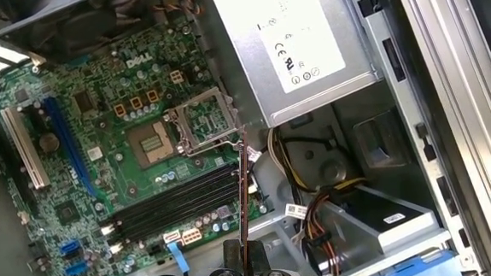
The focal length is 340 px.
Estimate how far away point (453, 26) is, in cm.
36.9
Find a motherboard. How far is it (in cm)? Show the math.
Pixel: (112, 143)
Opposite edges: (12, 197), (234, 110)
Size in pixels = sqrt((234 - 12)^2 + (197 - 110)^2) = 238 px
Real size: about 25.2 cm
Depth = focal length * real size / size in pixels = 340 * 25.2 / 238 = 36.0 cm
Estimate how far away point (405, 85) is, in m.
0.206
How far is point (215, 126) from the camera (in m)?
0.354
